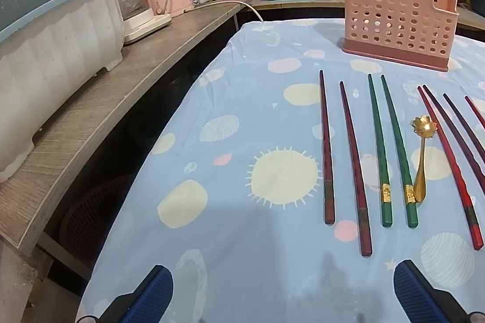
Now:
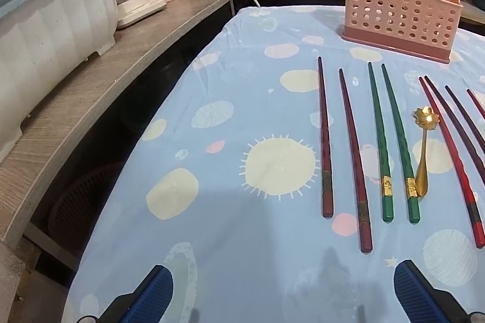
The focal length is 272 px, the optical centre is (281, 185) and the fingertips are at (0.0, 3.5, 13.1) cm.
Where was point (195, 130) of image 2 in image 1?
[203, 144]
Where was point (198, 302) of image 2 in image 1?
[207, 307]
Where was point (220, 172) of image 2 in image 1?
[227, 184]
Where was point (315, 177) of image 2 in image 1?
[318, 187]
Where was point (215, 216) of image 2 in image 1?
[223, 224]
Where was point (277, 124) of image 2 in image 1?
[280, 137]
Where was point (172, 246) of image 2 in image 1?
[182, 253]
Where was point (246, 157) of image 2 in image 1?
[252, 169]
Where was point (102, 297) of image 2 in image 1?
[108, 301]
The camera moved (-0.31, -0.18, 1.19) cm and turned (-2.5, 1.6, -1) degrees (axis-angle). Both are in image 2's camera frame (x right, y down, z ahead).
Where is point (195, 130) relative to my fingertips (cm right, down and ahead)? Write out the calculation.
Same point in image 1: (203, 144)
Lens distortion: small
Without the rotation = (203, 144) rotated by (2.5, -1.6, 1) degrees = (195, 130)
Disparity in x = 195 − 195 = 0 px, too small to triangulate
Depth ≈ 26.6 cm
Right of the camera ≈ -8.8 cm
Down from the camera ≈ -5.6 cm
Offset = (right, down, depth) − fingertips = (-8.8, -5.6, 26.6) − (0.0, 3.5, 13.1) = (-8.8, -9.1, 13.5) cm
Between the fingers? no
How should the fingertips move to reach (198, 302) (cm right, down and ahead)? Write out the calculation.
Same point in image 1: (207, 307)
Lens distortion: too large to triangulate
Depth ≈ 16.3 cm
Right of the camera ≈ -5.5 cm
Down from the camera ≈ 7.8 cm
Offset = (right, down, depth) − fingertips = (-5.5, 7.8, 16.3) − (0.0, 3.5, 13.1) = (-5.5, 4.3, 3.2) cm
Between the fingers? no
